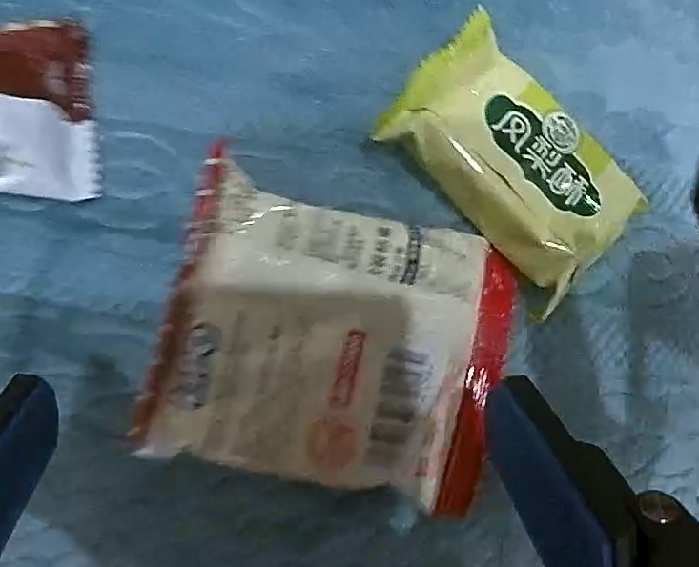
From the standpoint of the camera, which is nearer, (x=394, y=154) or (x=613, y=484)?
(x=613, y=484)

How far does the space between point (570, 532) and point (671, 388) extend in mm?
96

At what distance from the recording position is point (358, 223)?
0.411 feet

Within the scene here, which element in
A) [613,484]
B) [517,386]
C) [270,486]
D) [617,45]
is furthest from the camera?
[617,45]

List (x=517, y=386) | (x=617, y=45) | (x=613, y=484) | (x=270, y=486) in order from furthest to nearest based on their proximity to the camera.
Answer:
1. (x=617, y=45)
2. (x=270, y=486)
3. (x=517, y=386)
4. (x=613, y=484)

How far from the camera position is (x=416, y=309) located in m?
0.13

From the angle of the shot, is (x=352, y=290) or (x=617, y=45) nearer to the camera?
(x=352, y=290)

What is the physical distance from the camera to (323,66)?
14.4cm

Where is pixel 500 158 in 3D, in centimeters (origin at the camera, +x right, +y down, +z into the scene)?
(3.6, -2.9, 13.5)

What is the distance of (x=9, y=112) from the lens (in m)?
0.11

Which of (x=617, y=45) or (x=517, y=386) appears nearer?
(x=517, y=386)

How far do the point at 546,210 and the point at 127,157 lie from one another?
103 millimetres

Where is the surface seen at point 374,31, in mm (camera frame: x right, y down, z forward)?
(8, -67, 148)

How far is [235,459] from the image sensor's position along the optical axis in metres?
0.11

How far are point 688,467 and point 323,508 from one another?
0.11 m

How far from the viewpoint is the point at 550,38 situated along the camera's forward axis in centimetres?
15.8

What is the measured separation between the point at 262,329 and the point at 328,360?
0.01 metres

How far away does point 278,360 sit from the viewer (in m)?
0.12

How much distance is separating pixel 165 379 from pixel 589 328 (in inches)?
4.33

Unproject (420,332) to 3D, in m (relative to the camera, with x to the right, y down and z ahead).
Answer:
(0.016, 0.011, 0.128)

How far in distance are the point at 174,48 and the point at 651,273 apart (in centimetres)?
14.8

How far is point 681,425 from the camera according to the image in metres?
0.15

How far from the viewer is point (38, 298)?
12.6 centimetres
